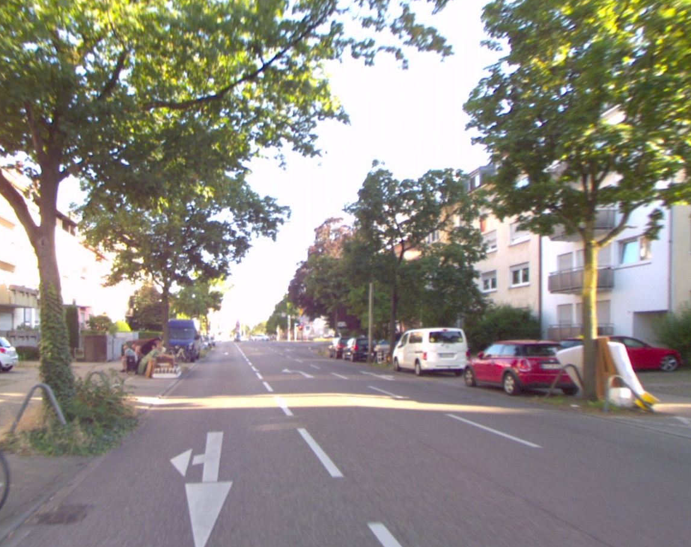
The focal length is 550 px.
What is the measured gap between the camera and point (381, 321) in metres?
47.0

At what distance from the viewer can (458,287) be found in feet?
76.5

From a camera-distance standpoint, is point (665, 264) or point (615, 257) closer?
point (665, 264)

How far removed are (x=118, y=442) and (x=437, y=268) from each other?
1710 cm

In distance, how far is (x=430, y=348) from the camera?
69.8 ft

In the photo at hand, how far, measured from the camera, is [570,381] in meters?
14.9

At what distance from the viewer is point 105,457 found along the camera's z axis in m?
6.97

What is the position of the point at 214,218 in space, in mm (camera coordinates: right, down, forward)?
(-6015, -2436, 23970)

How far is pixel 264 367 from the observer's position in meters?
24.7

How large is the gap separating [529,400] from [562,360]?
130cm

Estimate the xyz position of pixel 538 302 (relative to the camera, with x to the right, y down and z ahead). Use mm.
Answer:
(10725, 1943, 35758)

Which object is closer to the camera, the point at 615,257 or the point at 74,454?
the point at 74,454

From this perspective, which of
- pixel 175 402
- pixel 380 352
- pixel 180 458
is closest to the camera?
pixel 180 458

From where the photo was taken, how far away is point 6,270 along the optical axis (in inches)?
1240

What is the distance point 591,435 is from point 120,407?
25.9 ft

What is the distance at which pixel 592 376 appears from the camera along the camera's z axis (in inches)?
519

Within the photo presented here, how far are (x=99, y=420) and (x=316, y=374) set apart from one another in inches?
551

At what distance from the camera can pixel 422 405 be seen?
42.4 feet

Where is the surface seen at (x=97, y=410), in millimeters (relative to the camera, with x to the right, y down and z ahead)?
(-4329, 2332, 8632)

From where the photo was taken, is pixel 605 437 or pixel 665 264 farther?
pixel 665 264

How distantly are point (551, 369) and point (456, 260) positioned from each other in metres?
9.33

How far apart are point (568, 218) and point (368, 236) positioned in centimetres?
1281

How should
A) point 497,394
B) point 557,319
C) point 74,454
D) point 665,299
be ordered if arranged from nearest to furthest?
point 74,454 → point 497,394 → point 665,299 → point 557,319
